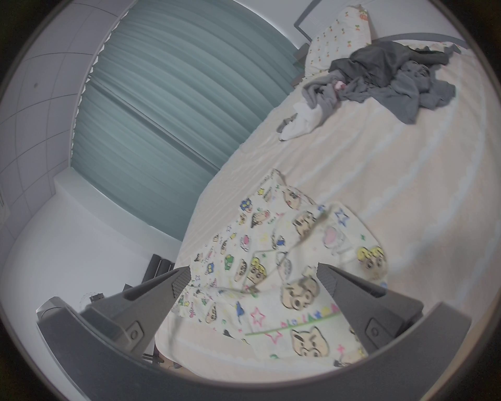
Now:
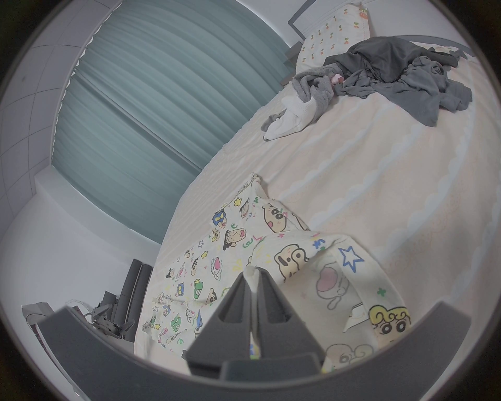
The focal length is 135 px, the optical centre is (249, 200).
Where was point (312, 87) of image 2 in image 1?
[318, 95]
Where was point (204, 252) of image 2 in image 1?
[232, 234]
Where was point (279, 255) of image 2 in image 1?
[295, 219]
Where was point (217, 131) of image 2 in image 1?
[232, 131]
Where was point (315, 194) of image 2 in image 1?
[321, 181]
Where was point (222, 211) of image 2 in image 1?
[248, 199]
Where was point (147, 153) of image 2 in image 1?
[166, 154]
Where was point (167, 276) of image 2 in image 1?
[196, 260]
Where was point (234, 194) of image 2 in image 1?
[257, 185]
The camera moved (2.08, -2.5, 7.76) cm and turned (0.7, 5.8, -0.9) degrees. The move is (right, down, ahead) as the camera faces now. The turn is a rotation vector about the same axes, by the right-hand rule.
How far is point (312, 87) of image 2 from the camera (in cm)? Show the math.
Match in image 1: (318, 95)
Lens distortion: too large to triangulate
Depth by eye: about 24.9 cm
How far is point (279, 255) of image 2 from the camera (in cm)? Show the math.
Match in image 1: (295, 219)
Lens distortion: small
With the camera's turn undone = (295, 219) rotated by (-0.7, -5.8, 0.9) degrees = (280, 221)
Shift in y = 221 - 255 = -34 px
Pixels from centre = 221 - 200 = 21 px
Depth = (focal length * move down - pixels from centre * move ahead) / shift = (135 * (-2.5) - 21 * 7.76) / (-34) = (-337.5 - 162.96) / (-34) = -500.46 / (-34) = 14.7 cm
